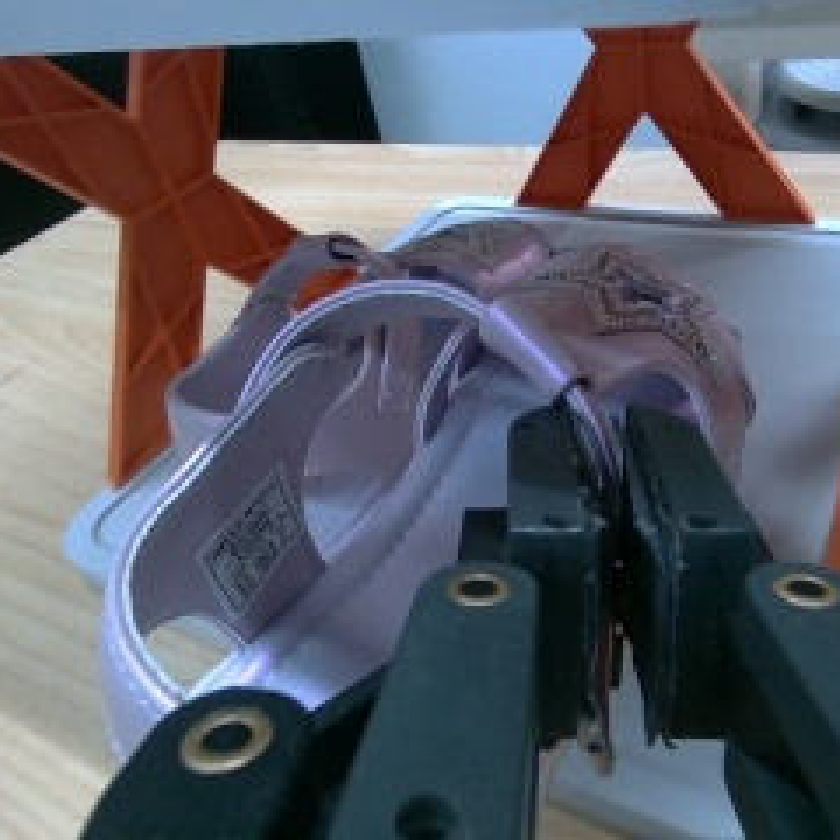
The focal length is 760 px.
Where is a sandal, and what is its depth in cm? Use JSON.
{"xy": [600, 341], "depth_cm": 13.0}
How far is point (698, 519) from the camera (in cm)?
7.8
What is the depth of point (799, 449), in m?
0.226
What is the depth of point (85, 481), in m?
0.290
